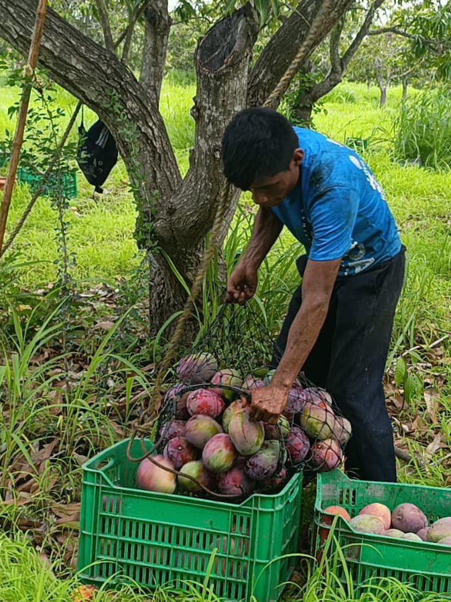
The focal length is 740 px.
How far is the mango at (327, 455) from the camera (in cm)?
227.3
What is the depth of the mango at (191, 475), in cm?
214.1
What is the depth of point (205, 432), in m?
2.193
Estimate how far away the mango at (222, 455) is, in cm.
212.3
